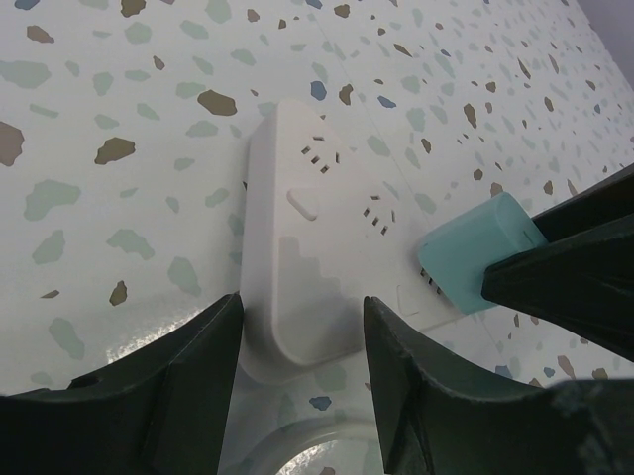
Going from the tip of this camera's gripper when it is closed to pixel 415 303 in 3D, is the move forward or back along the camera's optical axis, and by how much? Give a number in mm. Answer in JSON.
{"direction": "forward", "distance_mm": 30}

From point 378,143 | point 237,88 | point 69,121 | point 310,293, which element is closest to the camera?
point 310,293

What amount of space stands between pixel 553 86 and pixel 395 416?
0.462 m

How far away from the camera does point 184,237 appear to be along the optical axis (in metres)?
0.179

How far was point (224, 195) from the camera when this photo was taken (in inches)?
7.70

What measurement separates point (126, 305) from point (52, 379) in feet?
0.116

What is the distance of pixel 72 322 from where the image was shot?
14.8 cm

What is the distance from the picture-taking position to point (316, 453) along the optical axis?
0.570ft

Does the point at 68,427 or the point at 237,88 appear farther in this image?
the point at 237,88

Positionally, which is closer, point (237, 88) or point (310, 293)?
point (310, 293)

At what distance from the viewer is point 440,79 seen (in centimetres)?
32.1

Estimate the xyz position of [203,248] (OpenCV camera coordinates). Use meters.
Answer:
(-0.056, 0.004, 0.181)

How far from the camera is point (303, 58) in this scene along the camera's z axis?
0.254 meters

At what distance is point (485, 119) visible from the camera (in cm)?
33.5

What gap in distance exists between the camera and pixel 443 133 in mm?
299

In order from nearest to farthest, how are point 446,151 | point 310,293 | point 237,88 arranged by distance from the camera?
point 310,293 → point 237,88 → point 446,151

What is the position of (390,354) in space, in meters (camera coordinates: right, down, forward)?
(0.016, 0.028, 0.094)

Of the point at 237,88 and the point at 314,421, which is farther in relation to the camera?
the point at 237,88

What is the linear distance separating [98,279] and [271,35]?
0.185 meters

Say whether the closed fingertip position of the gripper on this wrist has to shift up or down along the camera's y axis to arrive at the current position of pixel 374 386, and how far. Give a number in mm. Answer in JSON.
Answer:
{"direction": "down", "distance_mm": 21}

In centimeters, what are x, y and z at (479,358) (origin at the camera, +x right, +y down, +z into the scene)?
(9.8, 7.4, 23.9)

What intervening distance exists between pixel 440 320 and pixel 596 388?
164 mm

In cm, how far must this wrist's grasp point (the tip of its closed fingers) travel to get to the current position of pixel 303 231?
3.1

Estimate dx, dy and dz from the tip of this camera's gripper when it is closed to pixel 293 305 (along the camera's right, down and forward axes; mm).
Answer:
(-3, -1, -8)

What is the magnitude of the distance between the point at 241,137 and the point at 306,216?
7.7 cm

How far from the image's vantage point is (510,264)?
148 millimetres

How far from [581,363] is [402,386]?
10.92 inches
